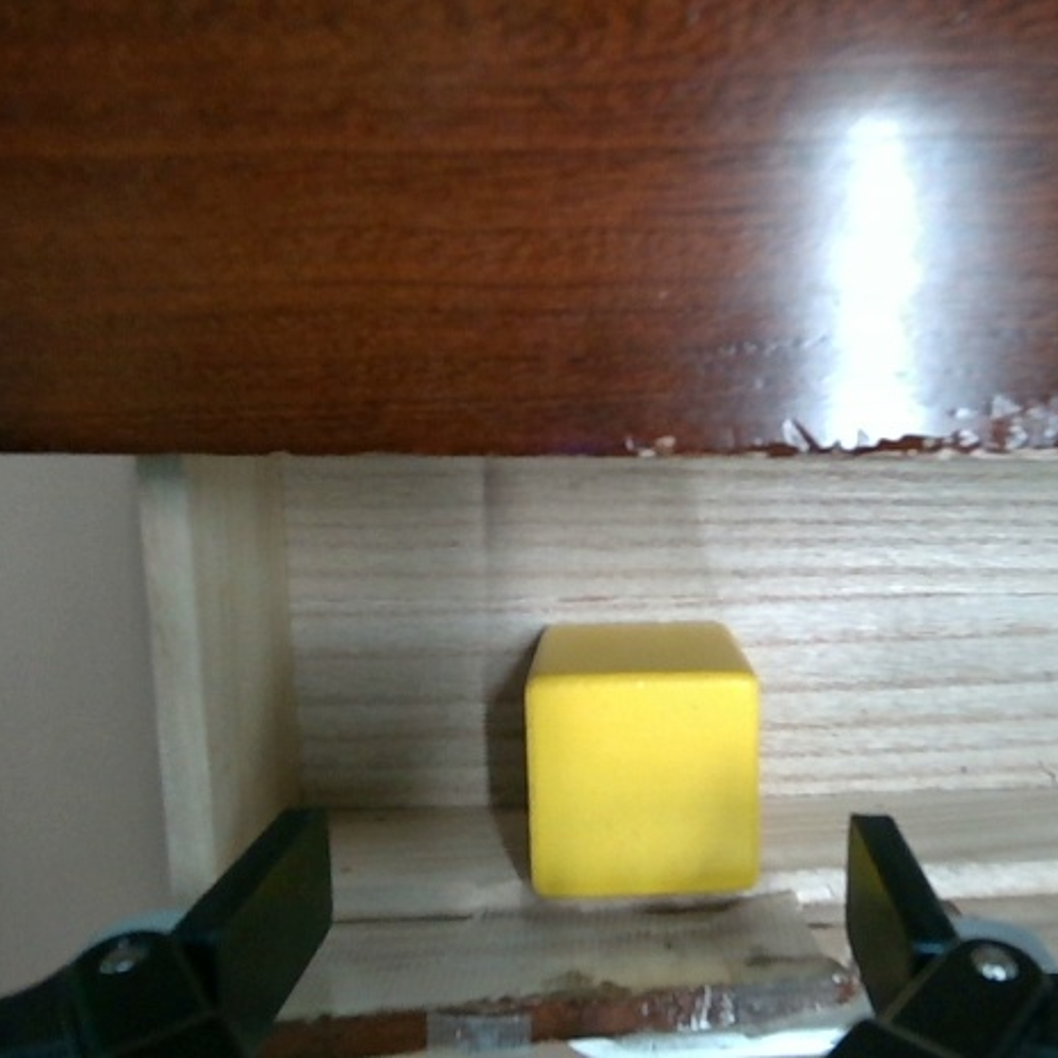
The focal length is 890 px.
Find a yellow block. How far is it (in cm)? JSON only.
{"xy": [641, 710], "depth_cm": 18.1}
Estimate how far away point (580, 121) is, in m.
0.13
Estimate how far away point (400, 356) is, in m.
0.13
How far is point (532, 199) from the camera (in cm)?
13.1
